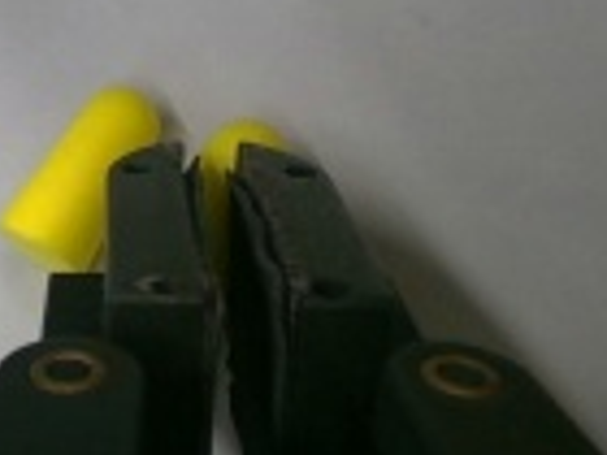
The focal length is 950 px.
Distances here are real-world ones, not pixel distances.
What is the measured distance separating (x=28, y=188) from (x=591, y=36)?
7.2 centimetres

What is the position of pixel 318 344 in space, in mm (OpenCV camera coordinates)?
(1, 9, 73)

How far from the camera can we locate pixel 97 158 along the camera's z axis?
93mm

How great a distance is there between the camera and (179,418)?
0.239 ft

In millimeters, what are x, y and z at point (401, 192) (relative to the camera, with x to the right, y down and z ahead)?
(11, -4, 118)

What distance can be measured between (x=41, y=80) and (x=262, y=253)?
0.059 m

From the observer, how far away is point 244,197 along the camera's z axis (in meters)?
0.090

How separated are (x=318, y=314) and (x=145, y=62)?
0.065 m

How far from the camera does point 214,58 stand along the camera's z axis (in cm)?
12.6

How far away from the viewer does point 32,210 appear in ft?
0.298

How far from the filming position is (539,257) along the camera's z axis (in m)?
0.115

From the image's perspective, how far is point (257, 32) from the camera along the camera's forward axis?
127 millimetres

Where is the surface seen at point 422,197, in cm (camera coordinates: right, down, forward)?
(1.4, -0.4, 11.8)

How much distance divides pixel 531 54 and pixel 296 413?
0.067 m

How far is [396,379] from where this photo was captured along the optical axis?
70 millimetres

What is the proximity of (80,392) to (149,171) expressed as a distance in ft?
0.107

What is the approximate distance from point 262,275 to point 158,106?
1.94 inches

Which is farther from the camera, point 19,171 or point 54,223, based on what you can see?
point 19,171

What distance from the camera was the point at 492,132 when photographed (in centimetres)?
12.0
